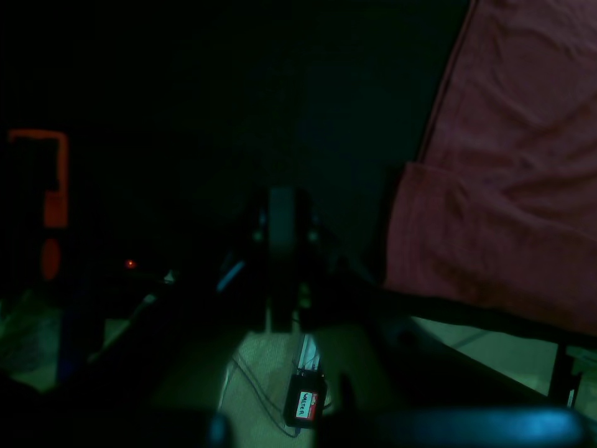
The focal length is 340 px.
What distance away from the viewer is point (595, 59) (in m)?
0.30

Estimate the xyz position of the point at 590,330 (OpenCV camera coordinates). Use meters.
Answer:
(0.247, 0.090, 0.298)

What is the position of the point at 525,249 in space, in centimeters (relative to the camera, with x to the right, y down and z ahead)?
(17.6, 2.0, 27.3)

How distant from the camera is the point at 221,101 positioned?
217 mm

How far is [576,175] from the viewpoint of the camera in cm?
29.5

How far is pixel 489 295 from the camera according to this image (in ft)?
0.87

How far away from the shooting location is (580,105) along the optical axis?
29.4 cm

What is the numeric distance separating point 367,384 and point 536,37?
0.33m

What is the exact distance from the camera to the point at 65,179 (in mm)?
184

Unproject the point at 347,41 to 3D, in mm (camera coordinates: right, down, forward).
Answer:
(34, -127, 238)

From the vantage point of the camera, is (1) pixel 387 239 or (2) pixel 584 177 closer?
(1) pixel 387 239

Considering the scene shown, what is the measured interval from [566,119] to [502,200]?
3.84 inches

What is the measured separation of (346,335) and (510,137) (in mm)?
271

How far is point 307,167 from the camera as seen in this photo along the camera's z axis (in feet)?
0.76

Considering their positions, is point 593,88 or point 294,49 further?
point 593,88

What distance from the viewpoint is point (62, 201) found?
0.18 meters

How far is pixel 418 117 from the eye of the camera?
25.4cm

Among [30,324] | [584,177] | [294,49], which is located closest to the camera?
[30,324]

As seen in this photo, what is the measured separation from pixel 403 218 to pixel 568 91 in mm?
188

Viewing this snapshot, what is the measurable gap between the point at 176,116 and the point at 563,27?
320 mm

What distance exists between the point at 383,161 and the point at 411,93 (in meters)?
0.06

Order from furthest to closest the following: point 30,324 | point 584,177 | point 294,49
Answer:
1. point 584,177
2. point 294,49
3. point 30,324

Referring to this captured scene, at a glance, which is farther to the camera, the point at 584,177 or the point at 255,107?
the point at 584,177
